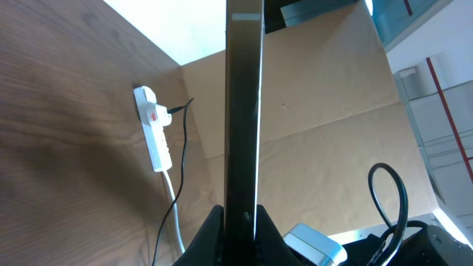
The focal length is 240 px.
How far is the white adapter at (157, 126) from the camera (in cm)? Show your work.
True size ≈ 20.5 cm
Opposite edges: (147, 86), (169, 168)
Size in pixels = √((169 − 147)² + (168 − 86)²) = 85 px
Distance from the camera = focal length × true size ÷ size in pixels = 240 × 20.5 ÷ 85 = 57.9 cm
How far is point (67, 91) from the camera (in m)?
0.367
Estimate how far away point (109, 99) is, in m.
0.468
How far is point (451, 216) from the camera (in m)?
2.356
